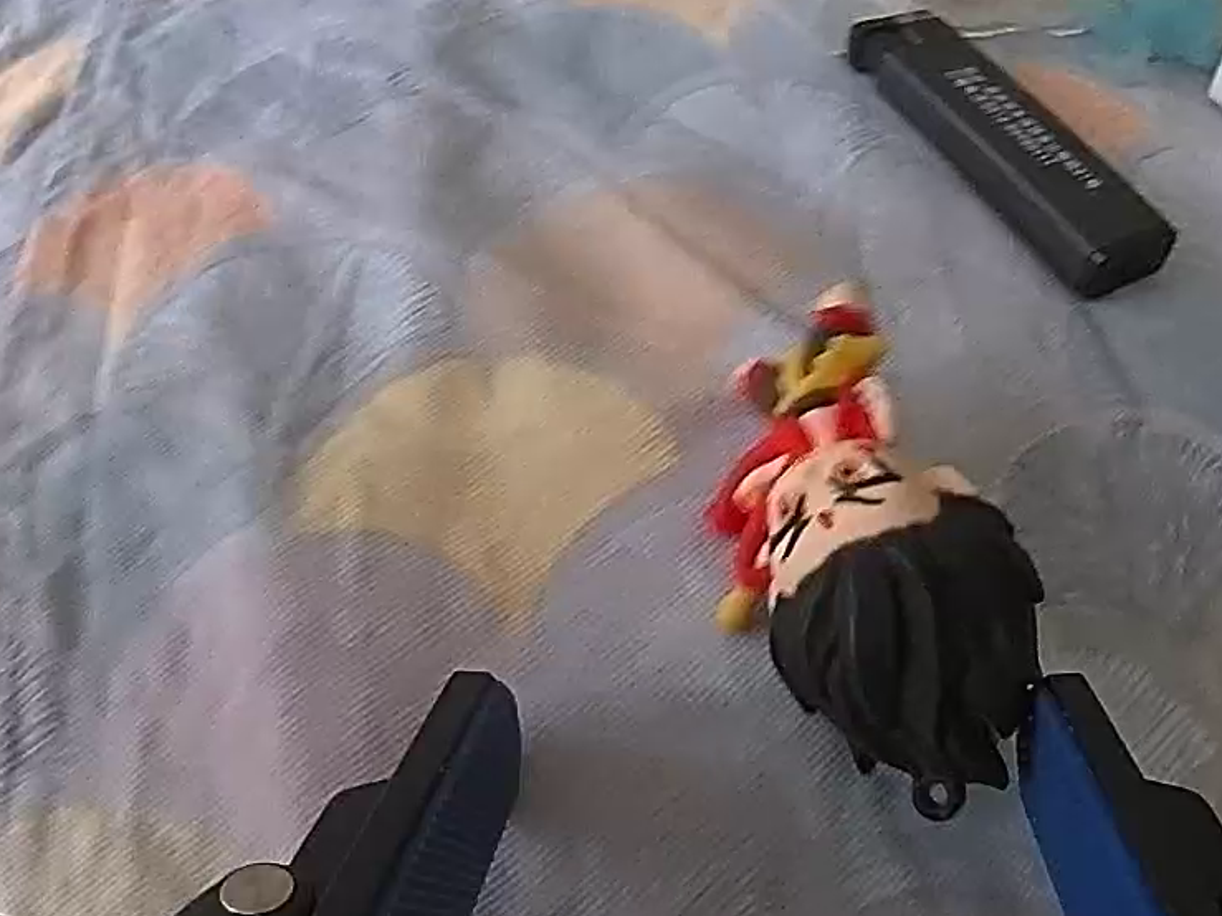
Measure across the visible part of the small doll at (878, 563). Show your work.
Actual span: about 3.0 cm
Edge pixels: (771, 635), (979, 497)
Apparent span = sqrt((979 - 771)^2 + (635 - 497)^2) = 250 px
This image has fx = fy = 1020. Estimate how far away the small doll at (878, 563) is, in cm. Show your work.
Distance from the camera = focal length * actual span / apparent span = 1020 * 3.0 / 250 = 12.2 cm
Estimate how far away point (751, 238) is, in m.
0.180
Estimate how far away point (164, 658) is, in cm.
12.2
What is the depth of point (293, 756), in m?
0.117
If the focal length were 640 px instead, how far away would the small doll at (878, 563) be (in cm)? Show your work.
Distance from the camera = focal length * actual span / apparent span = 640 * 3.0 / 250 = 7.7 cm
